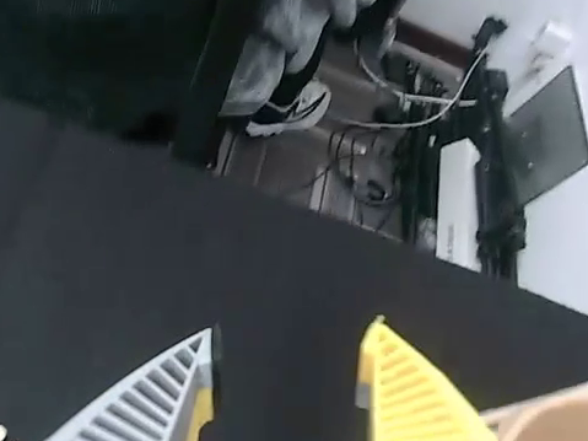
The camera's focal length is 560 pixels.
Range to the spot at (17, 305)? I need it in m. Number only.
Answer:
0.253
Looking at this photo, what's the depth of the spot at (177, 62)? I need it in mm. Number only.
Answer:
594
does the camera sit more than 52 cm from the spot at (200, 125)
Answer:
yep
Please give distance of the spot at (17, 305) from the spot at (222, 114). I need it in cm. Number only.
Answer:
47.3
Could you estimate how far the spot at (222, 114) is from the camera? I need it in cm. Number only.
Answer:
69.3
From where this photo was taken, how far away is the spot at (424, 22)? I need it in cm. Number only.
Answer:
175.1
